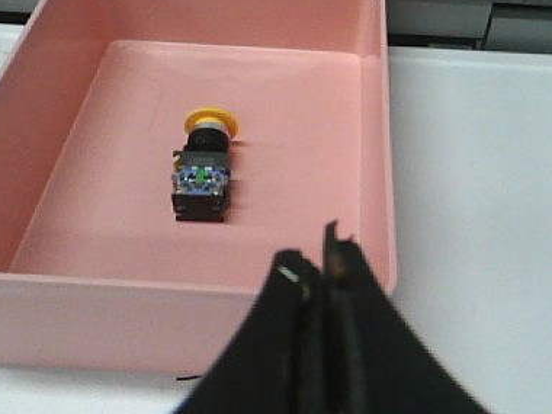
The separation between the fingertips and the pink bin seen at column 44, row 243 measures 38.7 centimeters.
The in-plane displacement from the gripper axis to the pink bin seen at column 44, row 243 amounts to 17.3 centimeters to the left and 17.2 centimeters down.
